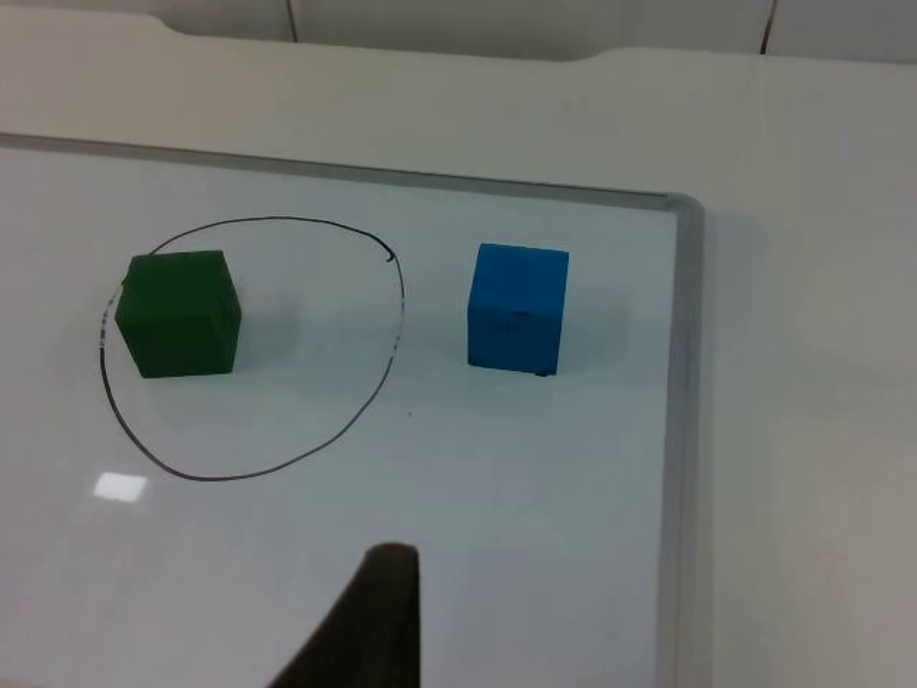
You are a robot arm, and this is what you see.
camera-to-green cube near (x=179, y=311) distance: 448 mm
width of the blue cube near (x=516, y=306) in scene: 48 mm
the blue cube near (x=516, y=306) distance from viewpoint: 439 mm
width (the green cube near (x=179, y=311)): 67 mm
